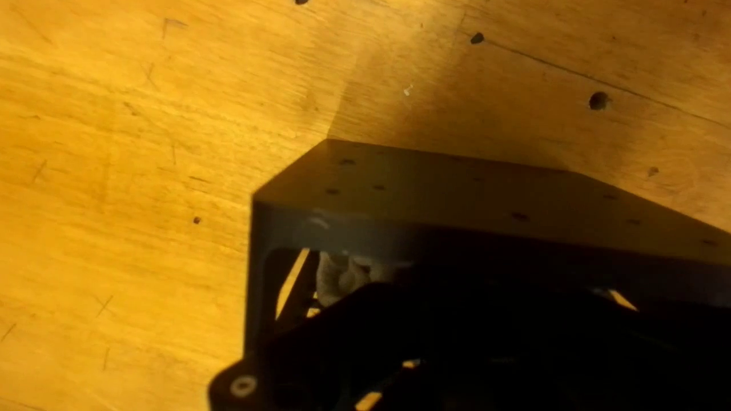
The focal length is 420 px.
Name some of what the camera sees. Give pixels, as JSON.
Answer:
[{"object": "towel", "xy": [341, 279]}]

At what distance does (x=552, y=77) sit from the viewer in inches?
8.30

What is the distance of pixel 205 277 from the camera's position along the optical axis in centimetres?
24.8

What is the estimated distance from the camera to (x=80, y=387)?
272mm

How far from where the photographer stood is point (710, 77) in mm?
208

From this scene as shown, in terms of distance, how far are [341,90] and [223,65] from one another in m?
0.062

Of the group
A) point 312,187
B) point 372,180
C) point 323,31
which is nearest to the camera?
point 312,187

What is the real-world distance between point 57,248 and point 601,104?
0.312 meters

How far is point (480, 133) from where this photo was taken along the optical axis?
8.64 inches

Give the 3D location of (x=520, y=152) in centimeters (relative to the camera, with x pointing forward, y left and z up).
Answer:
(22.1, -8.1, 2.9)

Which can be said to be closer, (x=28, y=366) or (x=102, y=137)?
(x=102, y=137)

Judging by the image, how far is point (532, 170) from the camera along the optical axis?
20.7cm

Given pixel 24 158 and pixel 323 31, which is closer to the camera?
pixel 323 31

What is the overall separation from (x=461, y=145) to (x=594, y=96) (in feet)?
0.228

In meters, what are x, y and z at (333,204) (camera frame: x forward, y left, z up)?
(0.096, 0.008, 0.001)

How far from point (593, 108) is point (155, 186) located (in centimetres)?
23.7

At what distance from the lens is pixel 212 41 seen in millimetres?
213

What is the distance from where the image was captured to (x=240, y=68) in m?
0.216
